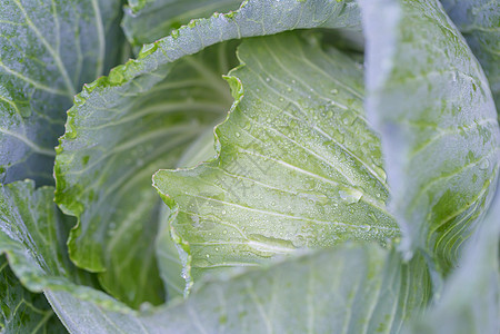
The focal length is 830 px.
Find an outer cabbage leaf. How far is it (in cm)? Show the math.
Pixel: (131, 164)
Edges: (91, 268), (185, 57)
Size in pixels = sqrt((185 - 91)**2 + (268 - 57)**2) = 231 px
Real size ~ 12.4 cm
Depth = focal length * real size / size in pixels = 830 * 12.4 / 231 = 44.6 cm
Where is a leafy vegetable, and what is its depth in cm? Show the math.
Pixel: (282, 161)
Edges: (198, 275), (349, 59)
Size in pixels = sqrt((349 - 198)**2 + (275 - 59)**2) = 264 px
Real size ~ 11.6 cm
Depth = focal length * real size / size in pixels = 830 * 11.6 / 264 = 36.5 cm
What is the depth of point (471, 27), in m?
0.417
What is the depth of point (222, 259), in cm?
36.2
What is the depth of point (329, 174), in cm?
36.0
